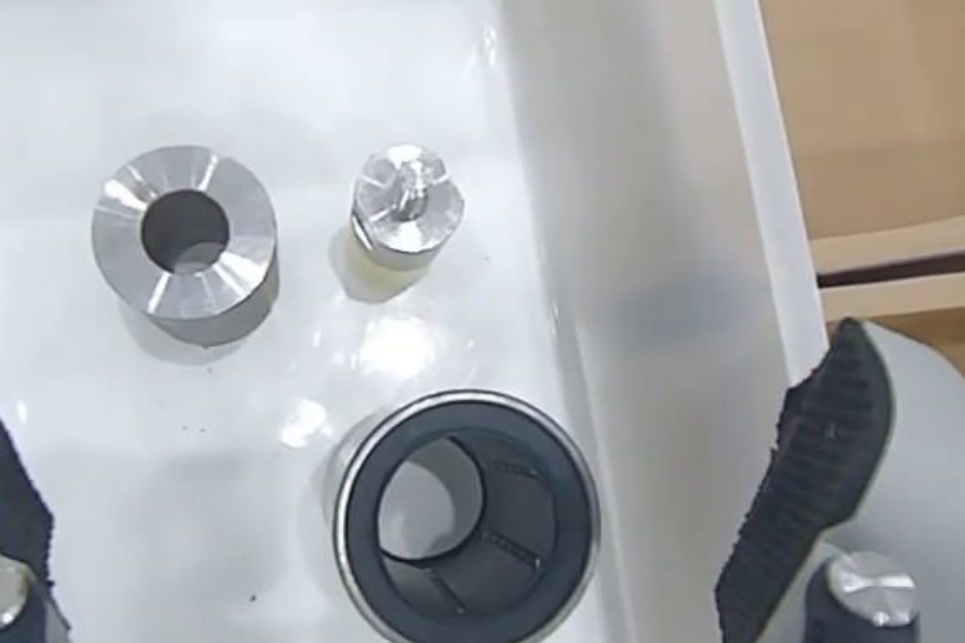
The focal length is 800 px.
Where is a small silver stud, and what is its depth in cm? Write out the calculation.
Pixel: (409, 199)
Opposite edges: (355, 183), (453, 232)
Apparent span = sqrt((453 - 355)**2 + (232 - 183)**2) = 110 px
Real span ~ 2.5 cm
Depth = focal length * real span / apparent span = 800 * 2.5 / 110 = 18.2 cm
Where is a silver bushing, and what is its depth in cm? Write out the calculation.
Pixel: (187, 247)
Opposite edges: (92, 245), (275, 245)
Apparent span = 275 - 92 = 183 px
Real span ~ 3.7 cm
Depth = focal length * real span / apparent span = 800 * 3.7 / 183 = 16.2 cm
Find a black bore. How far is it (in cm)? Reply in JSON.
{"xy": [464, 525], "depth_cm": 21.9}
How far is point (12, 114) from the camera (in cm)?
21.5
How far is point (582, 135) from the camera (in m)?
0.209
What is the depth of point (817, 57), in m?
0.253
